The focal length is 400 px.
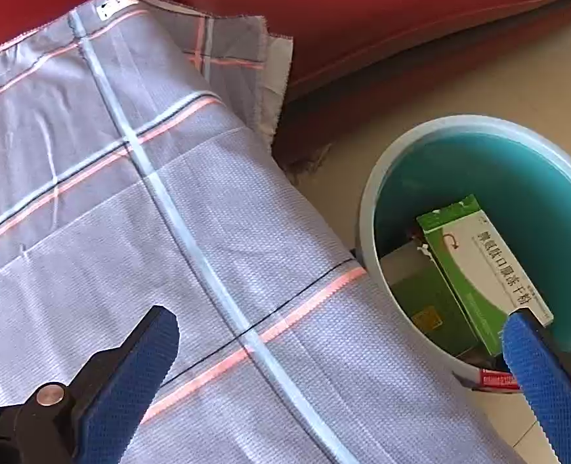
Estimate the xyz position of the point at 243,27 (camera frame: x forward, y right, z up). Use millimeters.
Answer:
(422, -54, 234)

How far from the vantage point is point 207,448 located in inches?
6.58

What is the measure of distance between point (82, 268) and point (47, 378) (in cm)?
6.6

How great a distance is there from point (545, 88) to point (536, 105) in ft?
0.371

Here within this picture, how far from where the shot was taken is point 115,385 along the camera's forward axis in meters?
0.079

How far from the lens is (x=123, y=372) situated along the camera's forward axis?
0.274 ft

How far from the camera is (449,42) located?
627 mm

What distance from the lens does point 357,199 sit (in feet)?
2.569

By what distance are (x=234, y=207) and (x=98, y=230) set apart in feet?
0.276

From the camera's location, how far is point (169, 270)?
0.209 meters

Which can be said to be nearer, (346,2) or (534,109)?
(346,2)

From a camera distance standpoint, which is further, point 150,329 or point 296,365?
point 296,365

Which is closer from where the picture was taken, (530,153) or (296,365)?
(296,365)

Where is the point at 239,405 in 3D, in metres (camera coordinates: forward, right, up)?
(0.176, -0.023, -0.081)

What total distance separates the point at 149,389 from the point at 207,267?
0.116 m

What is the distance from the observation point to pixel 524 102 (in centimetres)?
92.7

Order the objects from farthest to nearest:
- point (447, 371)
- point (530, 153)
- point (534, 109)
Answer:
point (534, 109)
point (530, 153)
point (447, 371)

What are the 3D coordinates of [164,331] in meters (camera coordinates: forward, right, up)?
(0.106, -0.034, -0.027)

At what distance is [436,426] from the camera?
0.544ft

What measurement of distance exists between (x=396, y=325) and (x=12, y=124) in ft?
1.052

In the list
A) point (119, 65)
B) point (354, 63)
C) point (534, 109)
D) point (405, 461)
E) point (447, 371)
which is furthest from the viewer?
point (534, 109)

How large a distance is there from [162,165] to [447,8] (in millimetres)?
547

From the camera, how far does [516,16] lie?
2.220 feet
